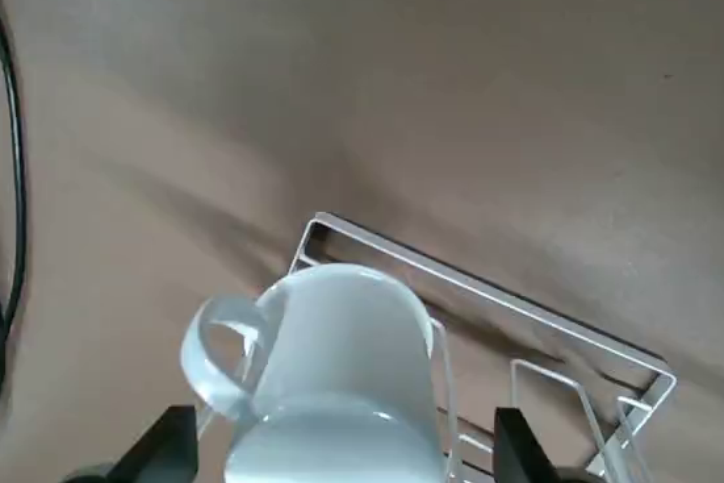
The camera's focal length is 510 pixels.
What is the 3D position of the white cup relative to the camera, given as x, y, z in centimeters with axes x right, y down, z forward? -1.2, 4.7, 14.7
